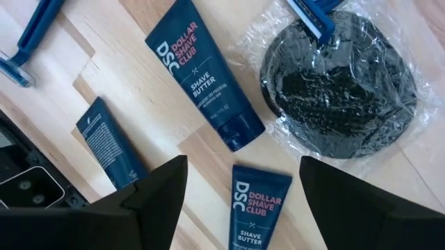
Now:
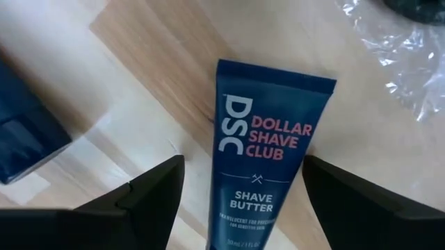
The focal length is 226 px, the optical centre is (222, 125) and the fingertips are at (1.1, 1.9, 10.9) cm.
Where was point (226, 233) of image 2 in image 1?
out of view
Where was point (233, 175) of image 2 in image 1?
[240, 221]
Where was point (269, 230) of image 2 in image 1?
out of view
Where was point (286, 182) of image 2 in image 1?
[269, 228]
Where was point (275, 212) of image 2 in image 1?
[265, 245]
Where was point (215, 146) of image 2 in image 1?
[231, 205]
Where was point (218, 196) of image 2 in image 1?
[233, 232]
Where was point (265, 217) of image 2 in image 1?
[257, 247]
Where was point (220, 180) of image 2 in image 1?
[233, 224]
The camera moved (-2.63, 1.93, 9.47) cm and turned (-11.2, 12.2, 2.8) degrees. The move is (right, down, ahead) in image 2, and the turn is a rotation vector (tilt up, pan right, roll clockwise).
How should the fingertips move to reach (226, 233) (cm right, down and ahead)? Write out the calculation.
In image 1: out of view, so can't triangulate
Depth by eye ≈ 9.9 cm
Right of the camera = (x − centre x) × depth ÷ focal length = (226 − 222) × 9.9 ÷ 226 = 0.2 cm
Down from the camera = (y − centre y) × depth ÷ focal length = (233 − 125) × 9.9 ÷ 226 = 4.7 cm
From the fingertips = (right, down, depth) − fingertips = (0.2, 4.7, 9.9) − (1.1, 1.9, 10.9) = (-0.9, 2.8, -1.0) cm
Between the fingers? no
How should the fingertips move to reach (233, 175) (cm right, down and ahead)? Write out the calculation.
In image 1: (240, 221)
Lens distortion: small
With the camera's turn undone = (240, 221) rotated by (11.2, -12.2, -2.8) degrees = (195, 173)
Parallax in x = 195 − 233 = -38 px
Pixels from centre = 195 − 222 = -27 px
Depth = (focal length × move right − pixels from centre × move ahead) ÷ parallax = (226 × (-2.63) − (-27) × 9.47) ÷ (-38) = (-594.38 − (-255.69)) ÷ (-38) = -338.69 ÷ (-38) = 8.9 cm
Right of the camera = (x − centre x) × depth ÷ focal length = (233 − 222) × 8.9 ÷ 226 = 0.4 cm
Down from the camera = (y − centre y) × depth ÷ focal length = (175 − 125) × 8.9 ÷ 226 = 2.0 cm
From the fingertips = (right, down, depth) − fingertips = (0.4, 2.0, 8.9) − (1.1, 1.9, 10.9) = (-0.7, 0.1, -2.0) cm
Between the fingers? yes
